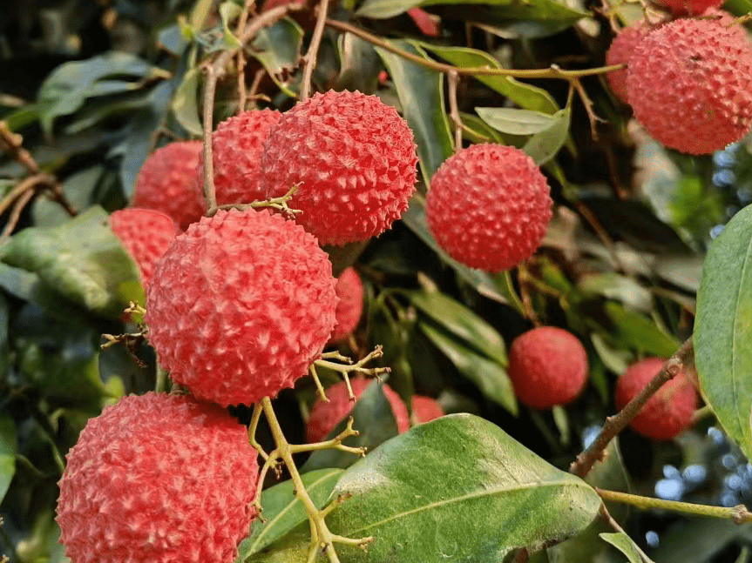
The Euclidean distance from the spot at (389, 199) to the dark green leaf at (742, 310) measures seven centimetres.
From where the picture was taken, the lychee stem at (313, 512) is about twenty-three centimetres away.
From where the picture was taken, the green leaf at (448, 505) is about twenty-four centimetres away.
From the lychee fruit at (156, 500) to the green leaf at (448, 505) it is five centimetres.
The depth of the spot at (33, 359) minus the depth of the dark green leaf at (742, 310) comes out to seven centimetres.
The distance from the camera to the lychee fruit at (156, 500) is twenty-three centimetres.
